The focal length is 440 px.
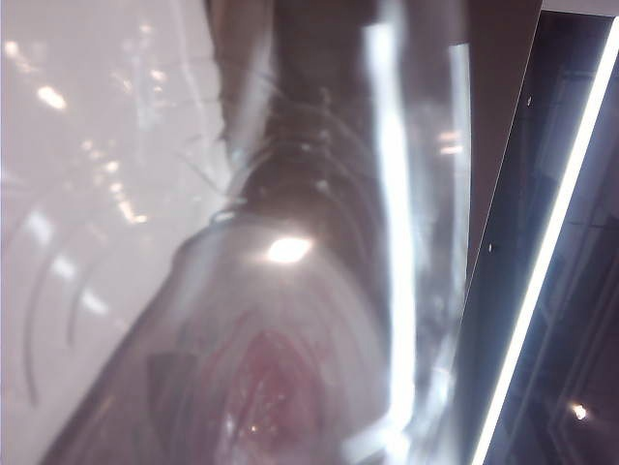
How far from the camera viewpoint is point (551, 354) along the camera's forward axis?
2710 millimetres

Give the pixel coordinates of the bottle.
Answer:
(291,292)
